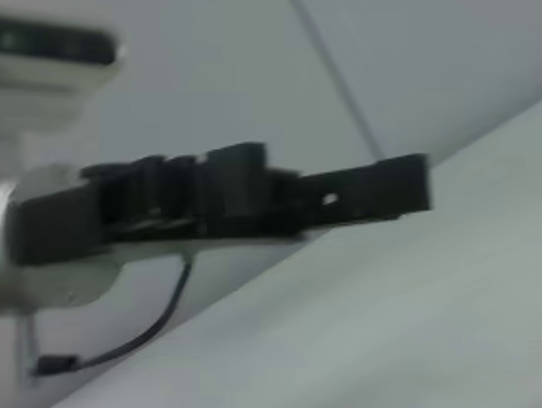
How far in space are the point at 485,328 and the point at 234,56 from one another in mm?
379

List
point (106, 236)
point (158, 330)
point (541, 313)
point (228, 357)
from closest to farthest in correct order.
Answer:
point (106, 236), point (541, 313), point (228, 357), point (158, 330)

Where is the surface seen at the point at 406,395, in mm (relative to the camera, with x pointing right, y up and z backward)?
(66, -93, -563)

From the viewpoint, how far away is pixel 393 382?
584mm

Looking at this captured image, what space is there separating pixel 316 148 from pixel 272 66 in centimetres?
7.4

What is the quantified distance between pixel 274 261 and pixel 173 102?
14.4 cm

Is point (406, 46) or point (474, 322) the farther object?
point (406, 46)

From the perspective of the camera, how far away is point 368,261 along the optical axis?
77.7cm

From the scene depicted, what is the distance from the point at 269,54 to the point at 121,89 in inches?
4.69

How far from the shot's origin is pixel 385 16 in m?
0.921

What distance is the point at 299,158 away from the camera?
91.6 centimetres

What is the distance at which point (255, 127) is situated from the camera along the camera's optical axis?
0.904 meters

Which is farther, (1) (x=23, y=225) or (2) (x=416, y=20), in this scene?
(2) (x=416, y=20)

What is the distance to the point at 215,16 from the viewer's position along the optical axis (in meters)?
0.886

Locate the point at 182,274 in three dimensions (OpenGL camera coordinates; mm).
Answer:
(-65, -52, -857)

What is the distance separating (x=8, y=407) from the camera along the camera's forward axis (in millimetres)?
850

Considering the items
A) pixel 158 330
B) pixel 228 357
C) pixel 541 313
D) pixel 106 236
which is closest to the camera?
pixel 106 236

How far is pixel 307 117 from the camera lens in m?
0.914

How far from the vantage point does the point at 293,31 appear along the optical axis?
0.903 metres

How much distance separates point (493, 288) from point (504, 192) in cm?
14.8

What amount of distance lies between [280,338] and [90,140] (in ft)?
0.785

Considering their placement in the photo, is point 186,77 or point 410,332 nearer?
point 410,332

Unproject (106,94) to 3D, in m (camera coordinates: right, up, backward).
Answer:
(-0.122, 0.081, -0.864)
